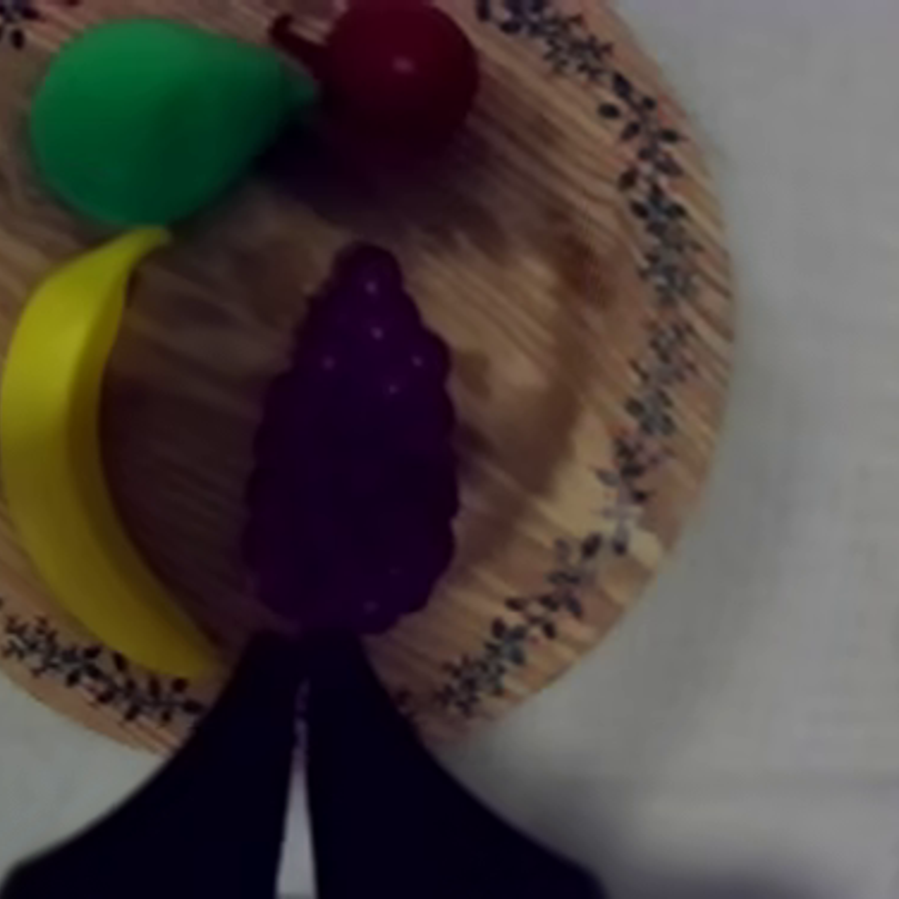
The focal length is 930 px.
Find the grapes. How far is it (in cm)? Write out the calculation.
Location: (350, 455)
Endpoints: (258, 428), (455, 449)
Apparent size = √((455 − 258)² + (449 − 428)²) = 198 px
Physical size ≈ 5.7 cm
Depth = focal length × physical size / apparent size = 930 × 5.7 / 198 = 26.8 cm
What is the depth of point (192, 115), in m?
0.236
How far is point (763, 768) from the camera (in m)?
0.314
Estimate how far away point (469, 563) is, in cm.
29.9
